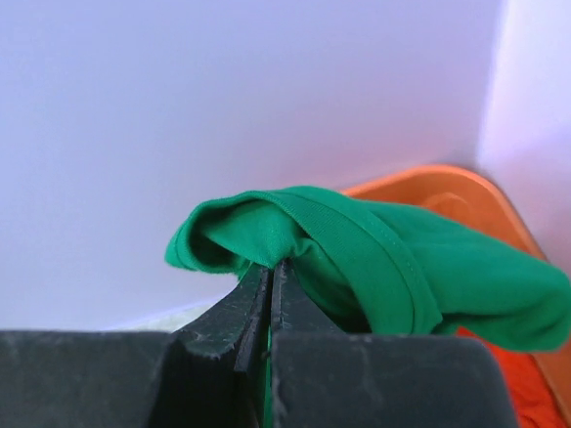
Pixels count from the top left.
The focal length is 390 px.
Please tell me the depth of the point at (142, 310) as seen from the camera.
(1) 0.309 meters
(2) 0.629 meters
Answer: (2) 0.629 meters
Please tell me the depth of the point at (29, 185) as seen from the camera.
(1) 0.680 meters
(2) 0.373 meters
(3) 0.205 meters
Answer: (2) 0.373 meters
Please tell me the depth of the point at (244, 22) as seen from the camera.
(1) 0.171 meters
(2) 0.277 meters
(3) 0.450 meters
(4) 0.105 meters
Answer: (2) 0.277 meters
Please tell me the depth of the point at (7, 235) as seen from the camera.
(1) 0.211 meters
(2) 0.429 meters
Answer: (2) 0.429 meters
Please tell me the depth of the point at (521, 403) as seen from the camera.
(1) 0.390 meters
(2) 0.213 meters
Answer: (1) 0.390 meters
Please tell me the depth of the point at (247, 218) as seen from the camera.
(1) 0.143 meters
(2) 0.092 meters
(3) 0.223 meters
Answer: (1) 0.143 meters
